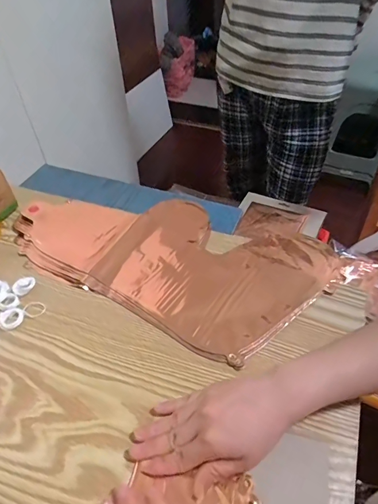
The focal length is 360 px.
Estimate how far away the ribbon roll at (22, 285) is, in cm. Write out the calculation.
Opposite edges: (15, 294), (32, 277)
Physical size ≈ 3.2 cm
Size in pixels = √((32 - 15)² + (294 - 277)²) = 24 px
Distance = focal length × physical size / size in pixels = 360 × 3.2 / 24 = 48.0 cm
